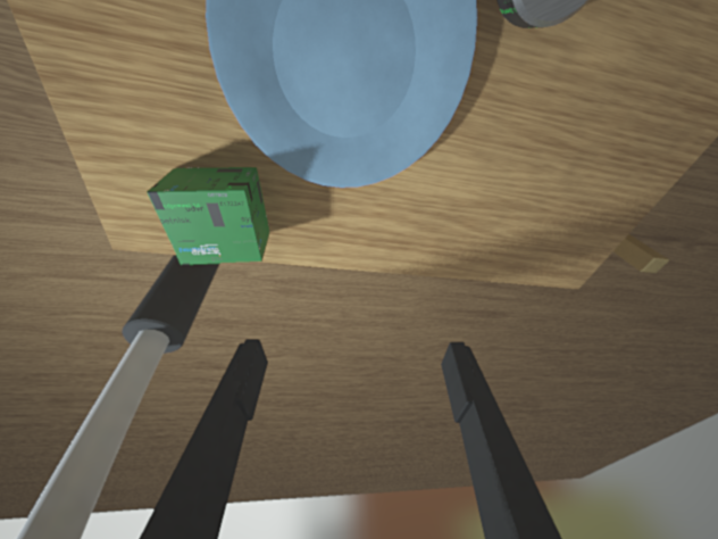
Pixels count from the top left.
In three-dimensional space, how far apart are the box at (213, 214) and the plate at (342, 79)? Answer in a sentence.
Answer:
The straight-line distance between the box at (213, 214) and the plate at (342, 79) is 19 centimeters.
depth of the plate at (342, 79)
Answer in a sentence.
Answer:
Along the camera's viewing axis, the plate at (342, 79) is 28 centimeters out.
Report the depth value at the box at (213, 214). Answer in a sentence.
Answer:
The distance between the camera and the box at (213, 214) comes out to 29 centimeters.
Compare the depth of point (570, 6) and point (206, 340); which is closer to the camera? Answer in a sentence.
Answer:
Between point (570, 6) and point (206, 340), the lens is nearest to point (570, 6).
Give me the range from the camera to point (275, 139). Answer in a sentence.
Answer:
Point (275, 139) appears at a camera distance of 30 centimeters.
